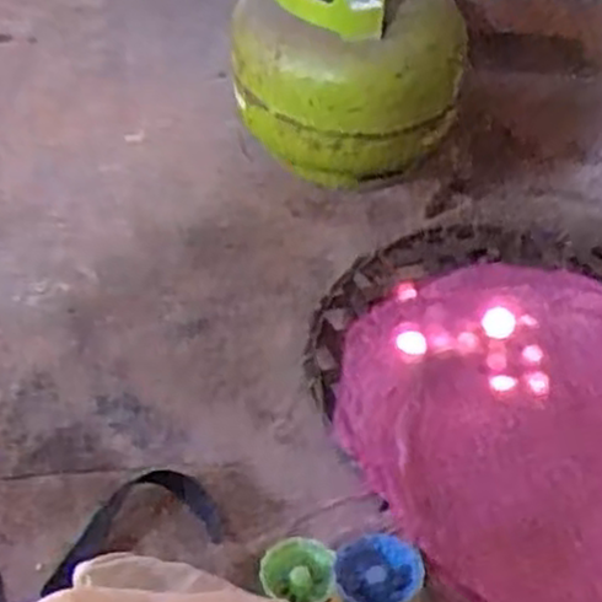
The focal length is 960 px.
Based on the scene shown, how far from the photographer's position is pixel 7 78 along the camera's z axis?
47.60 inches

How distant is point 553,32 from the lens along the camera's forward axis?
4.303 ft

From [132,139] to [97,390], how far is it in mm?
351

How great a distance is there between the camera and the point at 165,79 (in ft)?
3.959

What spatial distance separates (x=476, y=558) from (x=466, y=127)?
0.690 m

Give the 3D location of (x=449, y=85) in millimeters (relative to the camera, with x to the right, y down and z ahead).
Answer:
(160, -230, 1045)

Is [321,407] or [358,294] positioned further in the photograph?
[358,294]

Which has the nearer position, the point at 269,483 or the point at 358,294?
the point at 269,483

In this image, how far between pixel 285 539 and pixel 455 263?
1.278 ft

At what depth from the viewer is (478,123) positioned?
4.165ft

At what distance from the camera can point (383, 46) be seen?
0.967m

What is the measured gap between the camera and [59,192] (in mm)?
1091

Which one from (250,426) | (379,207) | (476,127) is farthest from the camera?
(476,127)

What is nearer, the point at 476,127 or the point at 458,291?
the point at 458,291

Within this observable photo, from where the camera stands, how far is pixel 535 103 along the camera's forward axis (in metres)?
1.408

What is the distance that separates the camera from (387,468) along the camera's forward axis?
787 millimetres

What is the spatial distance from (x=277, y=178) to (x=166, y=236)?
0.527 ft

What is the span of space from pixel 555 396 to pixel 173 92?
604mm

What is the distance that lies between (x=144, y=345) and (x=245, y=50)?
0.330 m

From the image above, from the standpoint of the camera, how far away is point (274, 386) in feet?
2.904

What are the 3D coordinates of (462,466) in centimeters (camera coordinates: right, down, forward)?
(13.7, 14.0, 79.6)

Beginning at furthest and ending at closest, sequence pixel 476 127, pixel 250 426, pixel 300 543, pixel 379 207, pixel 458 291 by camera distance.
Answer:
pixel 476 127 > pixel 379 207 > pixel 458 291 > pixel 250 426 > pixel 300 543

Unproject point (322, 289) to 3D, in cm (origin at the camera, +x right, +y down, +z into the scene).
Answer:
(2.3, -1.1, 97.7)
